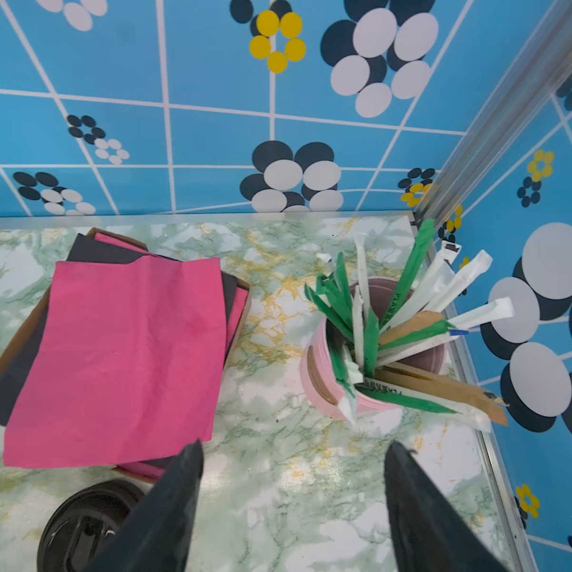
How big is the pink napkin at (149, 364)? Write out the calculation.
Physical size ≈ 19.0 cm
Edges: (35, 360), (222, 367)
Apparent size = √((222 − 35)² + (367 − 360)²) = 187 px
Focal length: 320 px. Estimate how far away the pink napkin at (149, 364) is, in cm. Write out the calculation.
Distance from the camera = focal length × physical size / apparent size = 320 × 19.0 / 187 = 32.5 cm
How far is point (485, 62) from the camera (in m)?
0.342
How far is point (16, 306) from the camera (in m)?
0.393
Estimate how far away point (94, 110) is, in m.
0.346
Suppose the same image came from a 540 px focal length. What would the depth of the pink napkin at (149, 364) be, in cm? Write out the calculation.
Distance from the camera = focal length × physical size / apparent size = 540 × 19.0 / 187 = 54.9 cm
